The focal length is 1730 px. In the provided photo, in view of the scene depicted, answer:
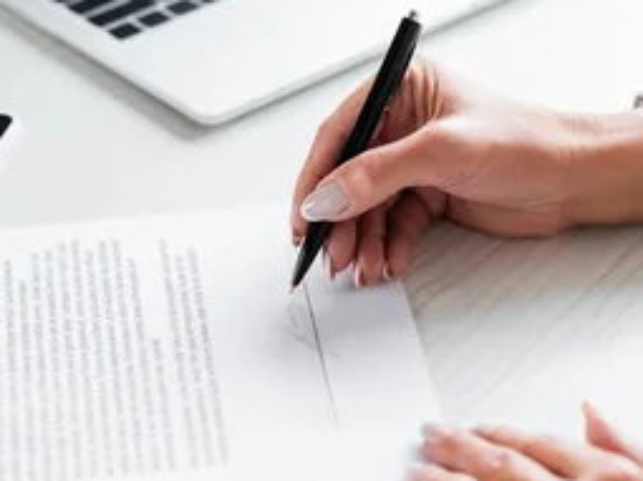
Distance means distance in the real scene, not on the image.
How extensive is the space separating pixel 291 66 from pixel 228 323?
23 cm

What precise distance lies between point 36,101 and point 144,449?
0.31 meters

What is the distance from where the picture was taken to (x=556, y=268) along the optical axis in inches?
33.8

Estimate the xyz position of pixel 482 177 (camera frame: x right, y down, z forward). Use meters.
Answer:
(0.08, -0.03, 0.86)

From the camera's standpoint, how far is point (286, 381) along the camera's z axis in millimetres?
790

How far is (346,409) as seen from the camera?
0.78m

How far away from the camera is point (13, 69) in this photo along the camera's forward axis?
1.02 meters

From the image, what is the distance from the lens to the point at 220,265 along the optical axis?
2.83ft

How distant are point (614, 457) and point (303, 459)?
0.13m

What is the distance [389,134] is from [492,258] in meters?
0.10

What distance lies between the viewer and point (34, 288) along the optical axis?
2.76 ft

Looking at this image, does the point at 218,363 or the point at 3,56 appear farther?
the point at 3,56

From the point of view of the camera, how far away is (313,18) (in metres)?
1.04

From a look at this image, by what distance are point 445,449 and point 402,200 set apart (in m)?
0.18

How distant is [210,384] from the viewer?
0.79m

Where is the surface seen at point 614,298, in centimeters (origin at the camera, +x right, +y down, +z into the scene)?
(14, 3, 84)

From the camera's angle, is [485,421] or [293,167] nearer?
[485,421]

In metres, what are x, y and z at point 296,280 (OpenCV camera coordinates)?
(-0.01, 0.02, 0.84)

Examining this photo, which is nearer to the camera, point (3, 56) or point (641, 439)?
point (641, 439)

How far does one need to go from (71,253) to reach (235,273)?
0.28 feet

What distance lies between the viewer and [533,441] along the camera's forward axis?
0.74 m
